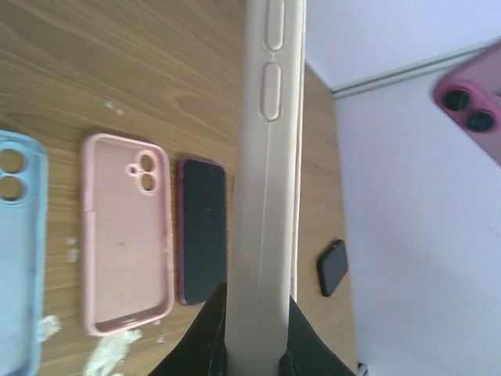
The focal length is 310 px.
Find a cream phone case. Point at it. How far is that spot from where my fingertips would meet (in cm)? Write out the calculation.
Where the fingertips would meet: pixel (251, 301), depth ≈ 9.5 cm
Cream phone case: pixel (266, 188), depth ≈ 5.7 cm
Forward = object depth - fingertip depth = 5.7 - 9.5 = -3.8 cm
Right of the fingertips ≈ 0.2 cm
Down from the fingertips ≈ -3.5 cm
Total distance = √(forward² + right² + down²) = √((-3.8)² + 0.2² + (-3.5)²) = 5.2 cm
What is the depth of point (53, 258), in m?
0.205
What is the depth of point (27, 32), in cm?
20.9
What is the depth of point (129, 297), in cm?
24.5
